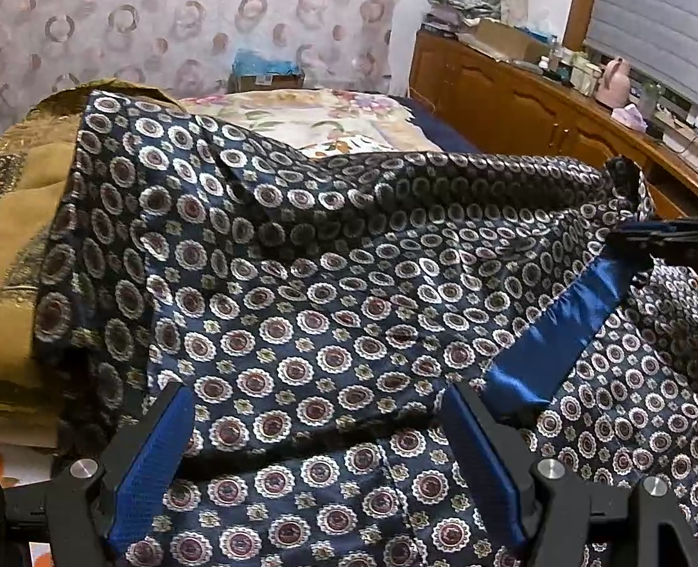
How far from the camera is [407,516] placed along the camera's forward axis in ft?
0.433

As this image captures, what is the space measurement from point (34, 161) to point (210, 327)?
17.1 centimetres

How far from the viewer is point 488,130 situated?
63.56 inches

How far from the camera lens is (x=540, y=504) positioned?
0.065 m

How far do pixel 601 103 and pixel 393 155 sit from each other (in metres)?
1.565

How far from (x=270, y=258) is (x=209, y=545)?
0.143 metres

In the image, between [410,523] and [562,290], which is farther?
[562,290]

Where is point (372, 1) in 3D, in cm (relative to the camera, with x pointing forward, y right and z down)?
(160.4, 14.3, -139.3)

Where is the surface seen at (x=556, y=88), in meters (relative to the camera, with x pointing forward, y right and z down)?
(1.252, 0.817, -0.748)

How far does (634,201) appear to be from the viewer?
1.032ft

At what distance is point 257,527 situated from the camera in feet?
0.400

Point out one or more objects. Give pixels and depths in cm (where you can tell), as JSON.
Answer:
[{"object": "floral-covered bed", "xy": [327, 121], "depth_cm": 108.2}, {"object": "satin blue band", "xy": [552, 340]}]

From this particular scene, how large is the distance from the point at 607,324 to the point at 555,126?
137.1cm

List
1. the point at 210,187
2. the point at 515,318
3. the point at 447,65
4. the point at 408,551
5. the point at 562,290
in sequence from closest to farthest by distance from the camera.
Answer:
the point at 408,551, the point at 210,187, the point at 515,318, the point at 562,290, the point at 447,65

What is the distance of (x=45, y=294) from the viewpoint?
0.094 meters

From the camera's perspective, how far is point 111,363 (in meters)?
0.115

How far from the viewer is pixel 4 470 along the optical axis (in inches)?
4.25

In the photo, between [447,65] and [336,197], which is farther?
[447,65]
